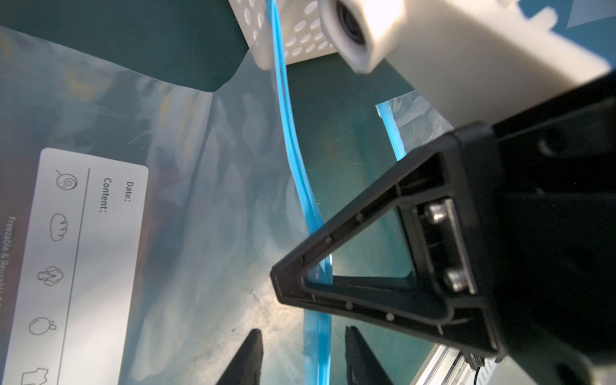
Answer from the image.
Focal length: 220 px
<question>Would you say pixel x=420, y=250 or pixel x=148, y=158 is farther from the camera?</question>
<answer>pixel x=148, y=158</answer>
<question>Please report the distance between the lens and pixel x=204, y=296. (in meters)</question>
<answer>0.163 metres</answer>
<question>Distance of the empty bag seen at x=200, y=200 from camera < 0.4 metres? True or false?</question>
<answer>true</answer>
